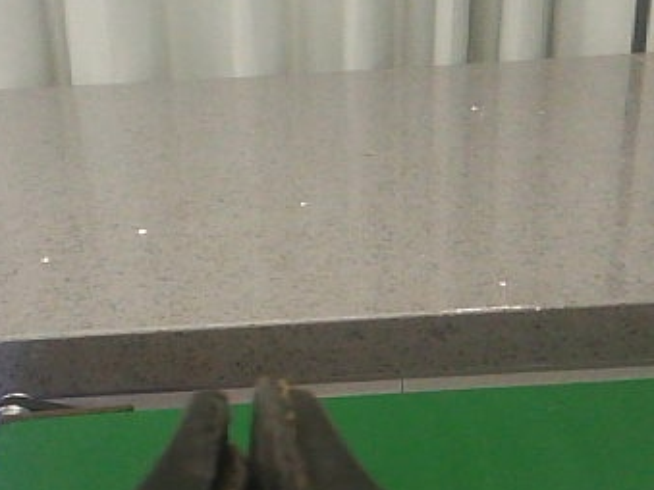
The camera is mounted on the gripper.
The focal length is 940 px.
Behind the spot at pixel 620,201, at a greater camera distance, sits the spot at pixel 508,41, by 46.3 centimeters.
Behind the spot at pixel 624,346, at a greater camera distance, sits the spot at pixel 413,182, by 19.5 centimeters.
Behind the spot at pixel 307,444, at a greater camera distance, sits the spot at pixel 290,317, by 45.0 centimeters.
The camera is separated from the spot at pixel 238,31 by 111.6 centimeters.
